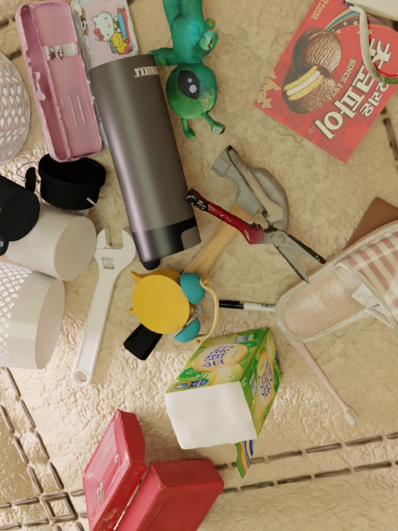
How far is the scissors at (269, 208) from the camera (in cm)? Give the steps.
Opposite edges: (186, 195), (309, 279)
True size across the line of sight ≈ 18.4 cm
Size in pixels = sqrt((309 - 186)^2 + (279 - 195)^2) = 149 px
Focal length ≈ 680 px
Distance from the camera = focal length * true size / size in pixels = 680 * 18.4 / 149 = 84.0 cm
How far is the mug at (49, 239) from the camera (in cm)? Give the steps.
Opposite edges: (10, 242), (86, 269)
True size across the line of sight ≈ 11.0 cm
Size in pixels = sqrt((86 - 10)^2 + (269 - 242)^2) = 81 px
Distance from the camera = focal length * true size / size in pixels = 680 * 11.0 / 81 = 92.3 cm
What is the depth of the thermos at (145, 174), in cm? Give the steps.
Opposite edges: (119, 58), (170, 255)
True size across the line of sight ≈ 25.2 cm
Size in pixels = sqrt((170 - 119)^2 + (255 - 58)^2) = 203 px
Distance from the camera = focal length * true size / size in pixels = 680 * 25.2 / 203 = 84.4 cm
